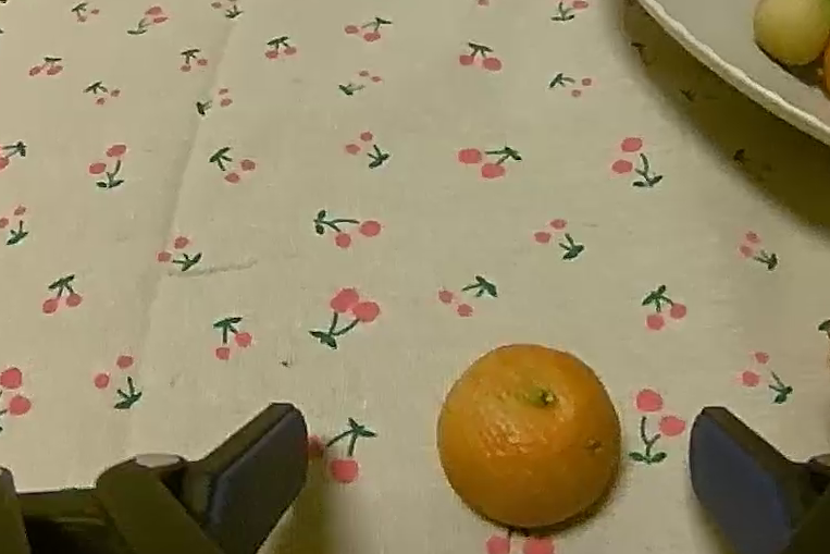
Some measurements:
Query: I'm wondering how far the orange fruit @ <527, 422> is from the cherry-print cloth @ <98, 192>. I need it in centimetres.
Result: 13.9 centimetres
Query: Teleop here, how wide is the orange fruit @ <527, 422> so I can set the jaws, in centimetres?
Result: 3.5 centimetres
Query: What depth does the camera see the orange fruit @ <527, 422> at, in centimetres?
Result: 14.5 centimetres
